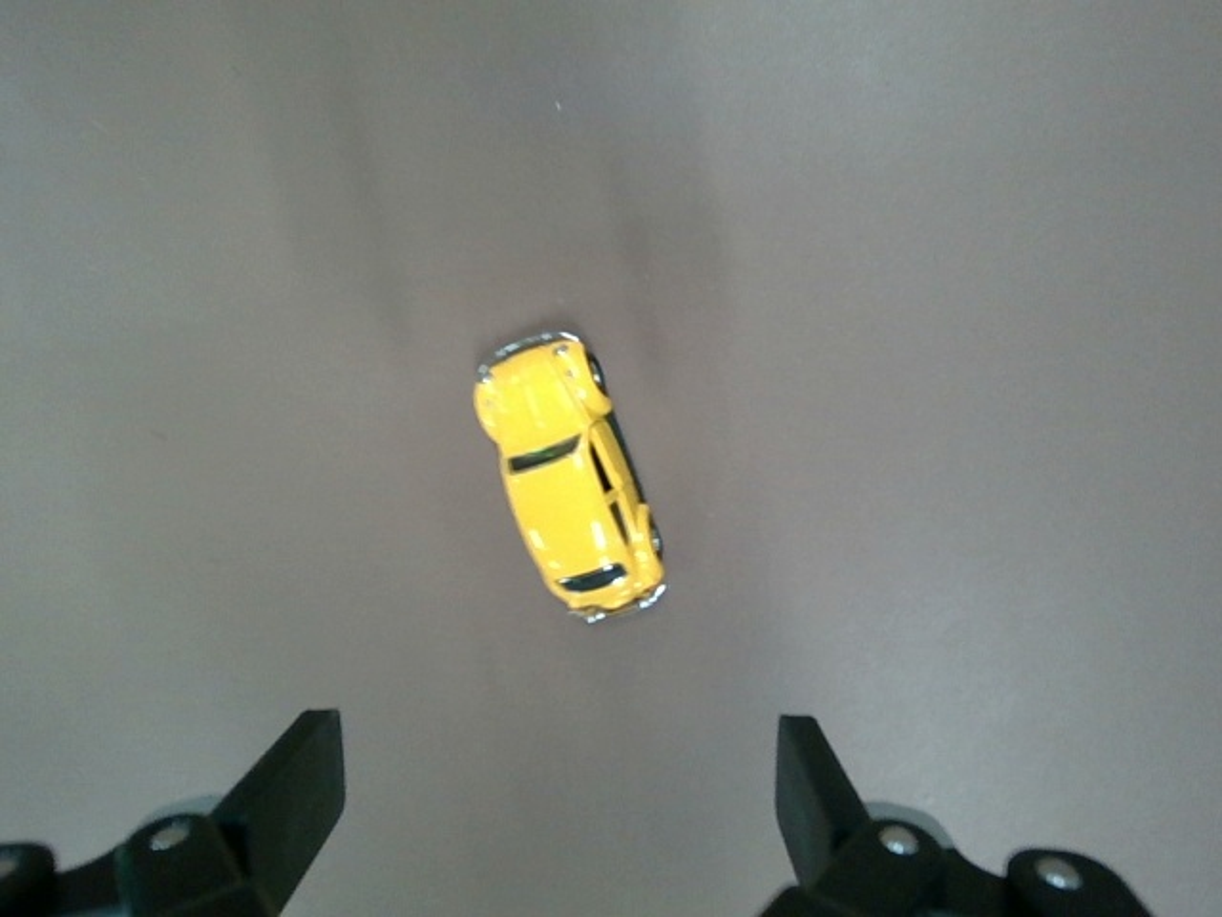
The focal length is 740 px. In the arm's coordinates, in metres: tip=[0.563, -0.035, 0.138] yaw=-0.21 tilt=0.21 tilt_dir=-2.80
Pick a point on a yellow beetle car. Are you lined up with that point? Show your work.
Yellow beetle car: pixel (545, 409)
Spot straight below the gripper: (637, 554)
Offset right in the picture ≈ -0.033 m
Offset up in the picture ≈ 0.054 m
Picture right, in the arm's axes = (cos(yaw), sin(yaw)) = (cos(-0.21), sin(-0.21)) = (0.978, -0.208)
Picture up, in the arm's axes = (-sin(yaw), cos(yaw)) = (0.208, 0.978)
Move = offset right · picture right + offset up · picture up = -0.033 · (0.978, -0.208) + 0.054 · (0.208, 0.978) = (-0.021, 0.060) m
Goal = tip + move = (0.563, -0.035) + (-0.021, 0.060) = (0.542, 0.025) m
Distance to move = √((-0.021)² + 0.060²) = 0.064 m
Lined up (within 0.02 m)? 0.064 ≥ 0.02, so no
